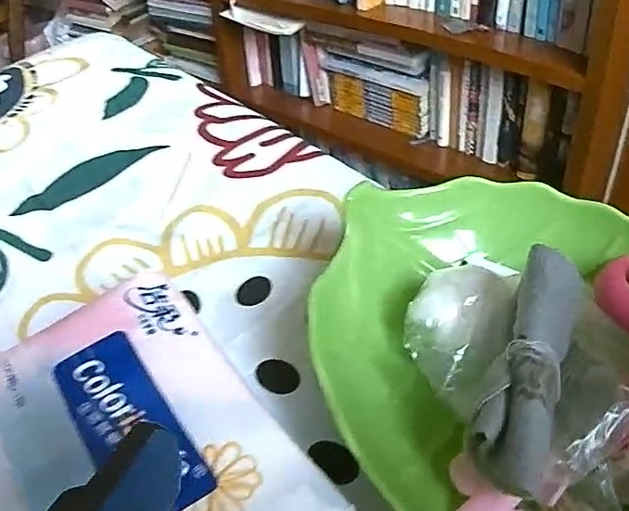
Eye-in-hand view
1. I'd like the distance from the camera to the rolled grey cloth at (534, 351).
~17.3cm.
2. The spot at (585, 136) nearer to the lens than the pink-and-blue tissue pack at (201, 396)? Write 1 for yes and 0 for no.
0
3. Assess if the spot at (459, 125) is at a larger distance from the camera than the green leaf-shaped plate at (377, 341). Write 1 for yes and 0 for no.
1
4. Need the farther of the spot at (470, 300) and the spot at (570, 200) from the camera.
The spot at (570, 200).
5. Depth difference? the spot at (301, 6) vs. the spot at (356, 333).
~74.5cm.
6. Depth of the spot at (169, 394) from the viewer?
~17.8cm.
